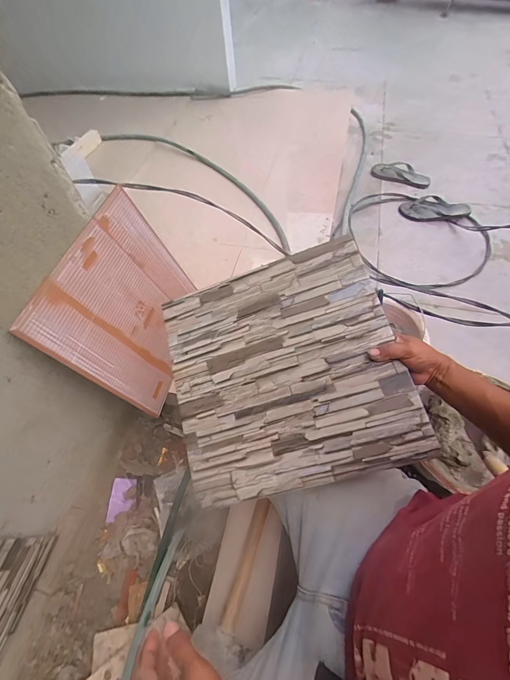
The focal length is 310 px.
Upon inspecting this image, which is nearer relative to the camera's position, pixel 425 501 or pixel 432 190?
pixel 425 501

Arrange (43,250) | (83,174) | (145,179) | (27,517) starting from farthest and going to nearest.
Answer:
(145,179) > (83,174) > (27,517) > (43,250)

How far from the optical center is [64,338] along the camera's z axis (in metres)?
0.564

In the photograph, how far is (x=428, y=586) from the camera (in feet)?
0.919

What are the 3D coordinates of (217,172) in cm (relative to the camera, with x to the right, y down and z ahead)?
(-15.7, -70.3, 128.9)

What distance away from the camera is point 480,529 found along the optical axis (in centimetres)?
25.6

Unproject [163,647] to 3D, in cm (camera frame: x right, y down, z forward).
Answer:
(-11.3, 37.7, 37.6)

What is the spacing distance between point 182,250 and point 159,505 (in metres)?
0.789

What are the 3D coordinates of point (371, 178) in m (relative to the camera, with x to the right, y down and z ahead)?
(0.545, -0.757, 1.441)

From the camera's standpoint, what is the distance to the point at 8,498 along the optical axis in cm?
55.0

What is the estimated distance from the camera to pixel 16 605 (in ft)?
1.940

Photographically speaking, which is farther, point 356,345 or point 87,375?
point 87,375

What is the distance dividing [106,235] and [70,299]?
0.163 meters

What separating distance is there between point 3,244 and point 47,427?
0.350m

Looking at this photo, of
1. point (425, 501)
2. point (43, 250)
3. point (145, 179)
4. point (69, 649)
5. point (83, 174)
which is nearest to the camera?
point (425, 501)

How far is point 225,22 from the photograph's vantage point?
5.118ft

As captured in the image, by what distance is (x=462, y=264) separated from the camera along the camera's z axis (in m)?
1.218

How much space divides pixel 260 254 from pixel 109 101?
1.312 meters

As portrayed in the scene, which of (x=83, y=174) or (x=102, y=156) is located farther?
(x=102, y=156)

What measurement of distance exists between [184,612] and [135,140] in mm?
1799

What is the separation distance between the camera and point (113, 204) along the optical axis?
0.657 meters

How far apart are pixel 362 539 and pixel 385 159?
1774 millimetres

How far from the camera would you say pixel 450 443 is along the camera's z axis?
71.5 centimetres
